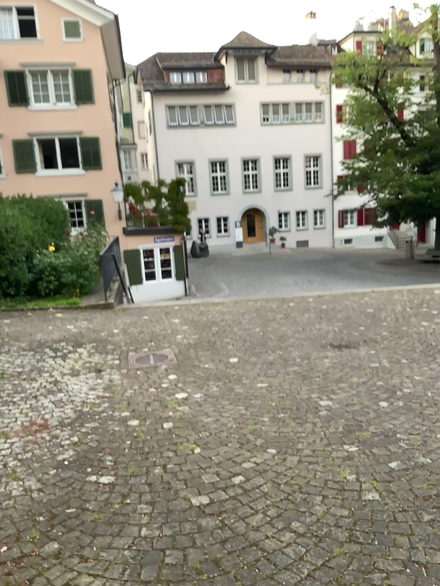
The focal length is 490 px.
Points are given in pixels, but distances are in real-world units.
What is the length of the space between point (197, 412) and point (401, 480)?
1.84 metres

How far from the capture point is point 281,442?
352 centimetres

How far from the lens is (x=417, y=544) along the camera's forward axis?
2.32 metres

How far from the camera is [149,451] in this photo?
3.52 meters

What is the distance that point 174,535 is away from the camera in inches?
99.3

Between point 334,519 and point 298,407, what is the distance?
5.33ft

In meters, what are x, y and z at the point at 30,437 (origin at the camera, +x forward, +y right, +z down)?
(3.83, -1.49, 1.14)

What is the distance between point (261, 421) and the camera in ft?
12.9

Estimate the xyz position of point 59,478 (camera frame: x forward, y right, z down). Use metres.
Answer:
(3.16, -1.04, 1.20)

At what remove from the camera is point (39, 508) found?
2828mm

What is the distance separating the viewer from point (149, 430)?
3900mm

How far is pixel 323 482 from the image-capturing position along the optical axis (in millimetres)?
2928

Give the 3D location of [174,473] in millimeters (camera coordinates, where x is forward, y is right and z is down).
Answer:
(3158, -300, 1173)

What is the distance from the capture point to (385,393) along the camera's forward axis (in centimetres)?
435

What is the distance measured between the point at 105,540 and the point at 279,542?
88 centimetres
